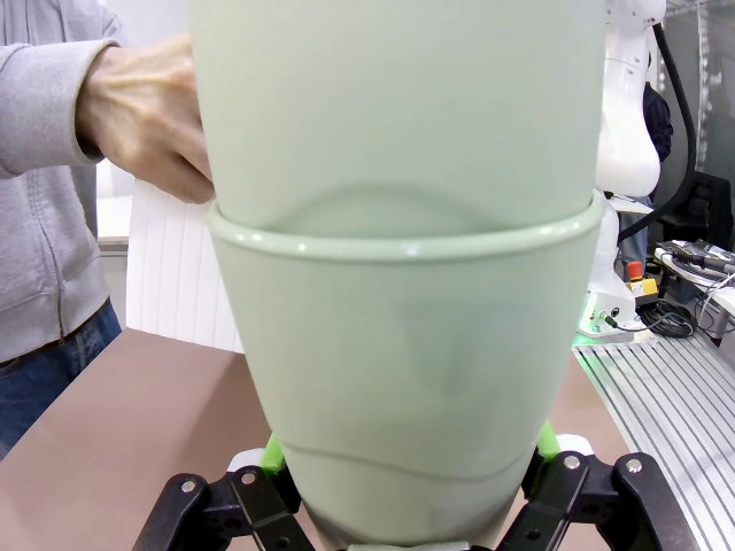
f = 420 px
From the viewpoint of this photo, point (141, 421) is 36.2 centimeters away.
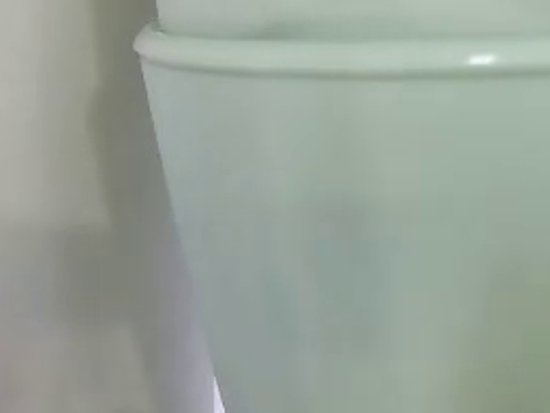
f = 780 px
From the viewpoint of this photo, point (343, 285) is 6.3 centimeters away.
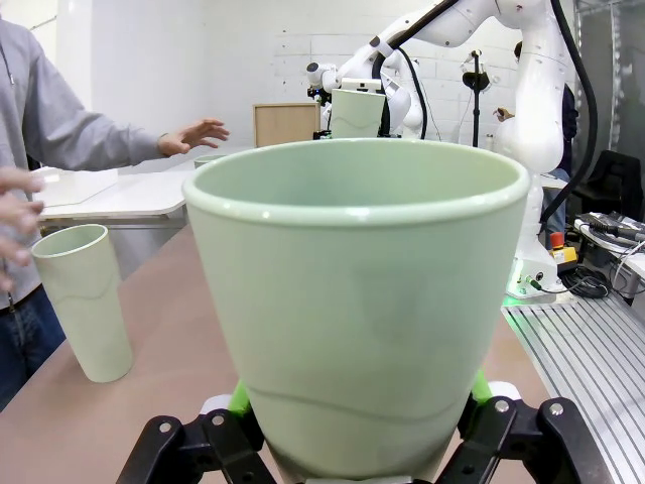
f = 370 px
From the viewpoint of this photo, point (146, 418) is 30.4 centimeters away.
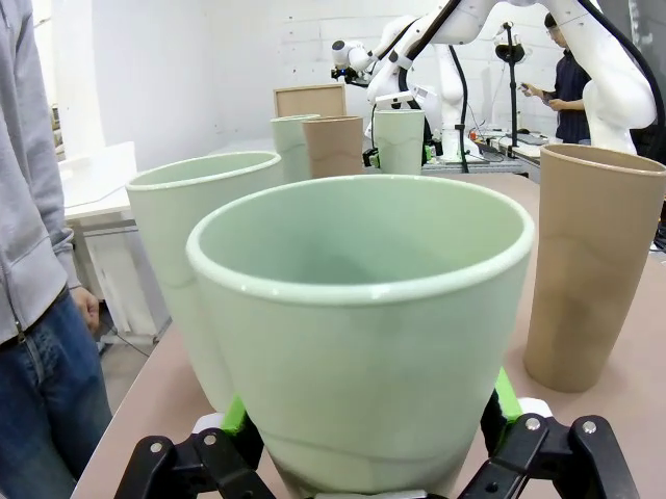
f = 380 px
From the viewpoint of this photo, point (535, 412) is 9.5 centimeters away.
